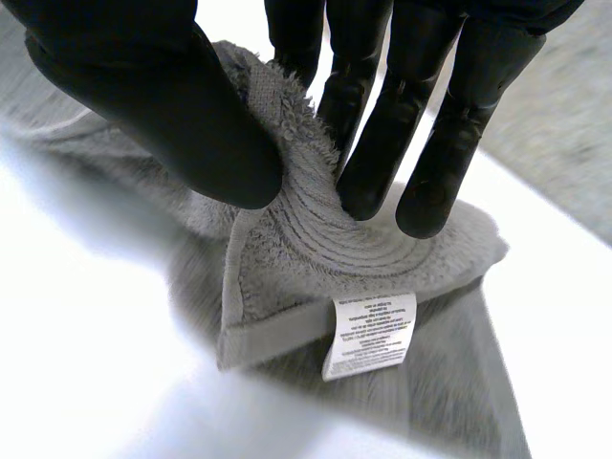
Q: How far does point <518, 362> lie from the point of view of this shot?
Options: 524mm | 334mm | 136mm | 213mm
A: 334mm
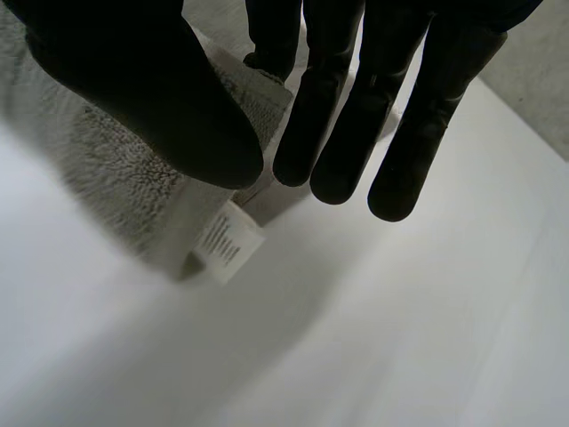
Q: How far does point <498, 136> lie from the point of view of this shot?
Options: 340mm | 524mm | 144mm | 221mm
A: 524mm
